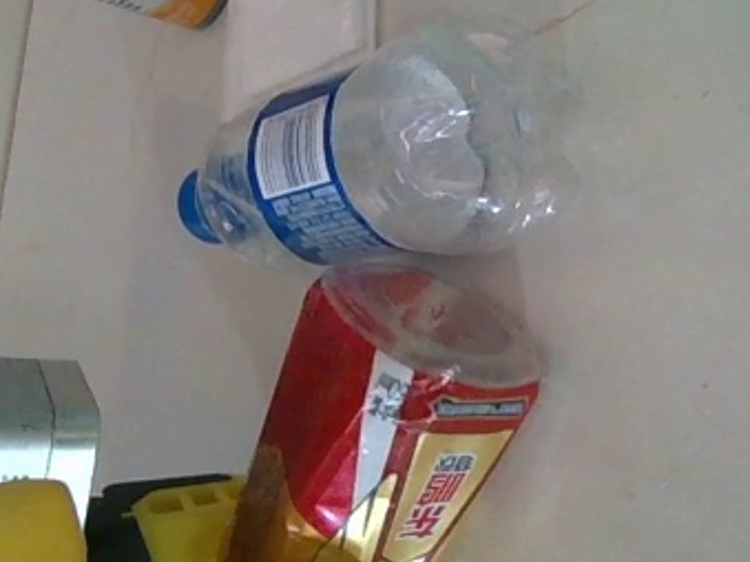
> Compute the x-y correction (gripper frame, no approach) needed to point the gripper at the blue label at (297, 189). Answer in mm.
The gripper should go 58 mm left and 29 mm down.
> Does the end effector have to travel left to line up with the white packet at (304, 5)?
Yes
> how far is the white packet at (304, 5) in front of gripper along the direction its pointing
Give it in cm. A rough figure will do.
I'd say 28 cm.
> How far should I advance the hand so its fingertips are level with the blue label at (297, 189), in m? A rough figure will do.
0.15 m more.
